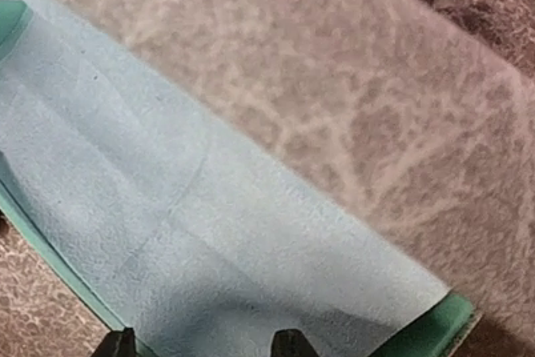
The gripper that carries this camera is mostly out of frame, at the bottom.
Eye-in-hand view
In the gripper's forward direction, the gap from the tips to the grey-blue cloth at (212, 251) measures 0.023 m.
